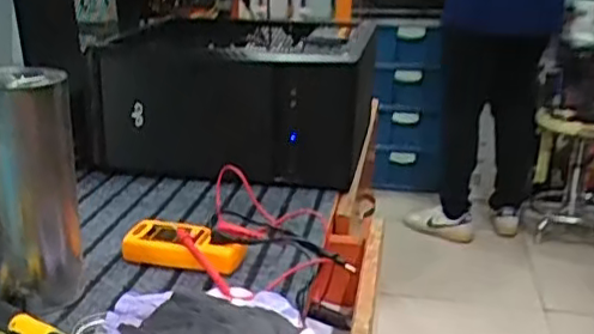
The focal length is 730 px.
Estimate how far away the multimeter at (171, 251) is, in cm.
71.9
